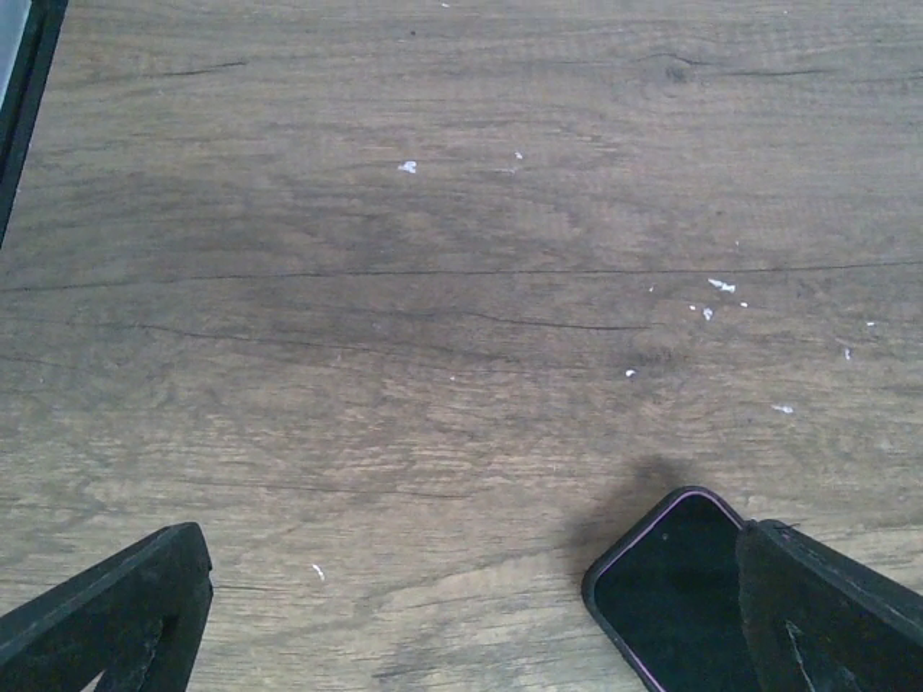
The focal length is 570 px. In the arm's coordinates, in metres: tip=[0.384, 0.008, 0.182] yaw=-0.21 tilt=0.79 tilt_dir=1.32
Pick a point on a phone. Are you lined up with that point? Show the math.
Phone: pixel (661, 591)
Going straight down, the gripper lands at: (456, 558)
Offset right in the image ≈ 0.084 m
Offset up in the image ≈ -0.014 m
Image right, in the arm's axes = (cos(yaw), sin(yaw)) = (cos(-0.21), sin(-0.21)) = (0.978, -0.208)
Image up, in the arm's axes = (-sin(yaw), cos(yaw)) = (0.208, 0.978)
Move = offset right · image right + offset up · image up = 0.084 · (0.978, -0.208) + (-0.014) · (0.208, 0.978) = (0.079, -0.031) m
Target = tip + move = (0.384, 0.008) + (0.079, -0.031) = (0.463, -0.023) m
Distance to move = √(0.079² + (-0.031)²) = 0.085 m
Lined up (within 0.02 m)? 0.085 ≥ 0.02, so no
